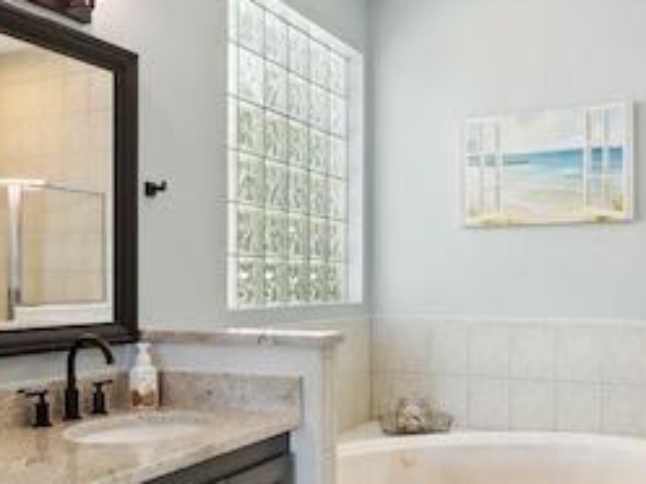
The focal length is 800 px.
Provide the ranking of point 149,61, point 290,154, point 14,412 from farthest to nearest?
point 290,154, point 149,61, point 14,412

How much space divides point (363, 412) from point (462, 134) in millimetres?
1395

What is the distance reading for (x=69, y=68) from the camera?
2.15m

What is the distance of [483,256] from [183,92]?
1.72m

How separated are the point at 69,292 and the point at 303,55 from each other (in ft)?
6.02

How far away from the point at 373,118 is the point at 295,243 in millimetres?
922

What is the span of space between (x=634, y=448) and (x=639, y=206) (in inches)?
40.4

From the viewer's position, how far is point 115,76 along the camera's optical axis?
2.30 metres

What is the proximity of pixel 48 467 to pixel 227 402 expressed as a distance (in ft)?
2.40

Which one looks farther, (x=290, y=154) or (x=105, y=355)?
(x=290, y=154)

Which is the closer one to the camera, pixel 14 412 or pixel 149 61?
pixel 14 412

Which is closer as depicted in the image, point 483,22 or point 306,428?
point 306,428

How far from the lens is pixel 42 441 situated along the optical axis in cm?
177

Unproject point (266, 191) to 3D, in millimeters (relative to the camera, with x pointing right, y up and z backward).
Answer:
(-228, 198, -3210)

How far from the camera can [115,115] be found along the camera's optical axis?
90.5 inches

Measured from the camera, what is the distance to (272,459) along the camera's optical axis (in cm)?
202

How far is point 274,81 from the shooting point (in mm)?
3308

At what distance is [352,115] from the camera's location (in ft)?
13.0

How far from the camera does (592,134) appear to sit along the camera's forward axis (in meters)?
3.55

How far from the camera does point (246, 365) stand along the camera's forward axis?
2167 millimetres

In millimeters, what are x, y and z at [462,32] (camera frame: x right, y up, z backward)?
(650, 977, -3840)

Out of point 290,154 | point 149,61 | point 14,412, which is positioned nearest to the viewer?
point 14,412

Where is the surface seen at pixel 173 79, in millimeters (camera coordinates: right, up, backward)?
(-483, 517, -2580)
